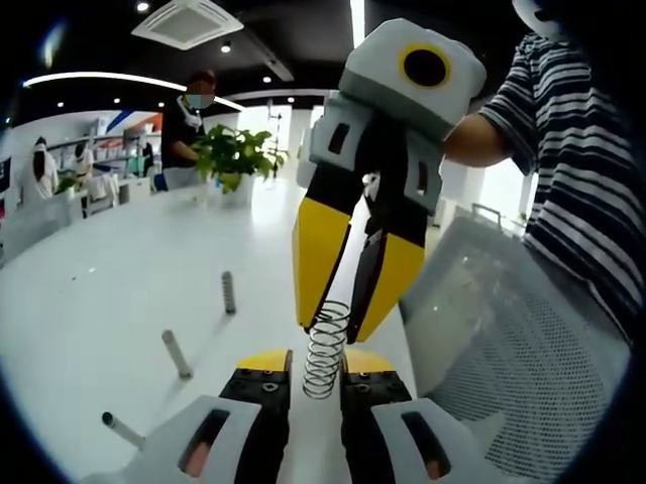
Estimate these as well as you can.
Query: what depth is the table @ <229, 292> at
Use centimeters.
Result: 23.5 centimeters
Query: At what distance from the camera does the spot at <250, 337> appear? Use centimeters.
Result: 21.9 centimeters
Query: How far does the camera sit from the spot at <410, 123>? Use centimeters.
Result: 10.9 centimeters
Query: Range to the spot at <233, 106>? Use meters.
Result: 4.249 meters
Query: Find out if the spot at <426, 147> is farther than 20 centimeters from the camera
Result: no
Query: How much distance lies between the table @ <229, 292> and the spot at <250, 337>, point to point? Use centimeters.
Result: 5.8 centimeters
